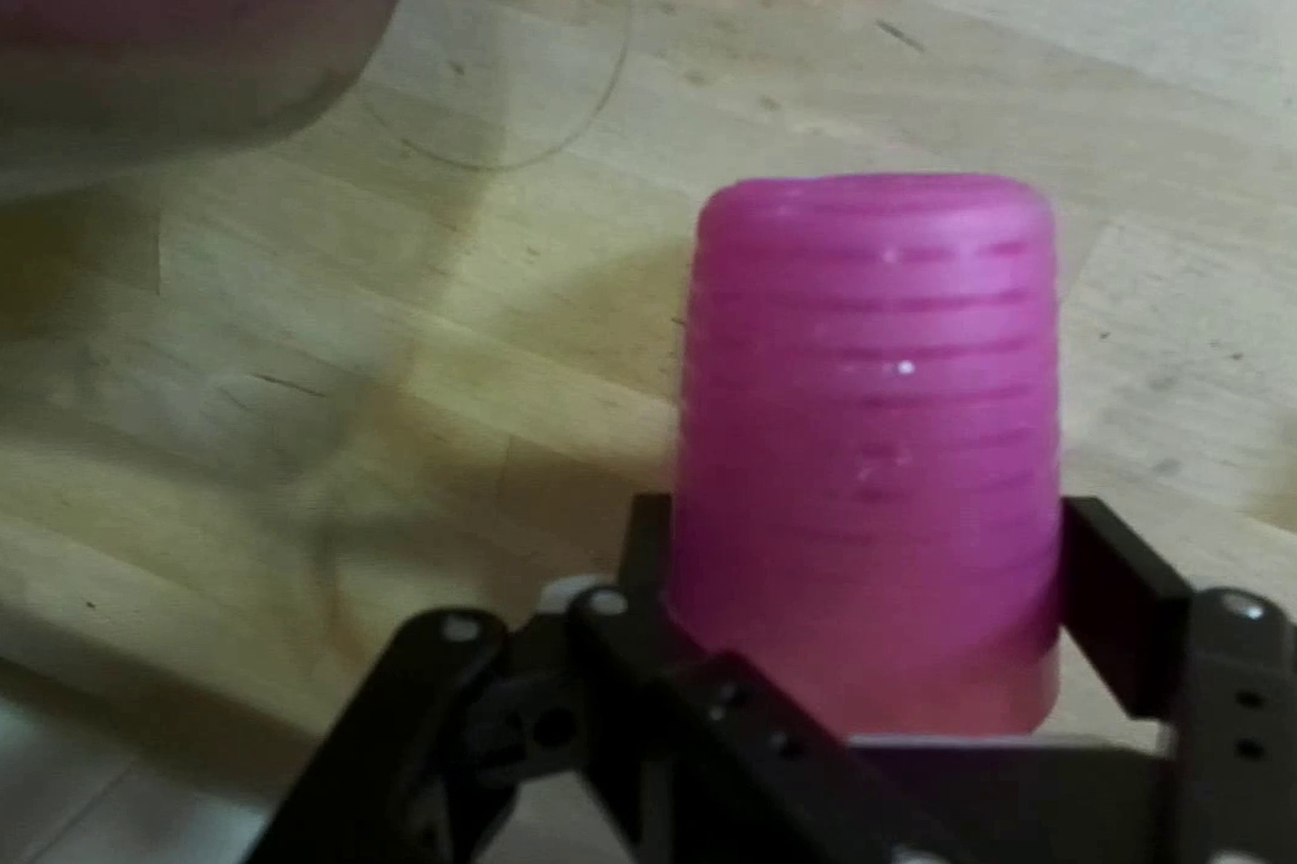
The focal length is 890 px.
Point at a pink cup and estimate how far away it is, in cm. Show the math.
Position in the image: (868, 535)
Opposite edges: (679, 454), (1058, 454)
Span in pixels = 1058 - 679 = 379 px
Actual span: about 6.0 cm
Depth = focal length * actual span / span in pixels = 890 * 6.0 / 379 = 14.1 cm
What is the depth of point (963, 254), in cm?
12.6
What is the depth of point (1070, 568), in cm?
15.4
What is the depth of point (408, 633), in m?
0.11
